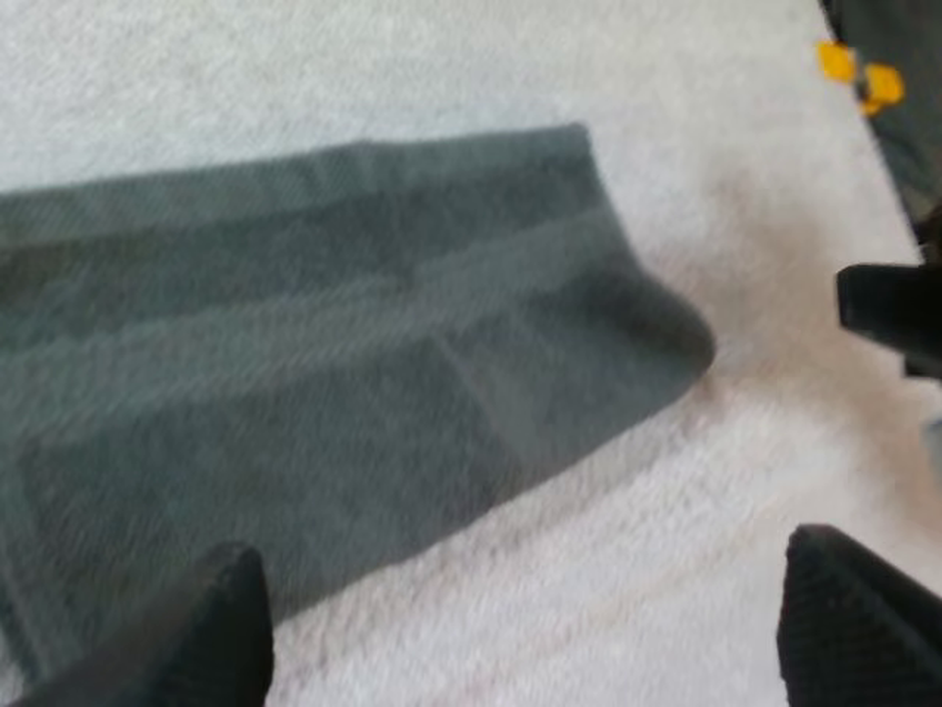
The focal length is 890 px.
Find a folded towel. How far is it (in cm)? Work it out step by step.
Location: (339, 339)
Endpoints: (311, 156), (369, 572)
Size in the image = √((369 - 311)² + (572 - 156)²) = 420 px
Real size ≈ 14.1 cm
Depth = focal length × real size / size in the image = 890 × 14.1 / 420 = 29.9 cm
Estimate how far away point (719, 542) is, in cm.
39.7
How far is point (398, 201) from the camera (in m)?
0.329
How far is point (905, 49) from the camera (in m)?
1.018
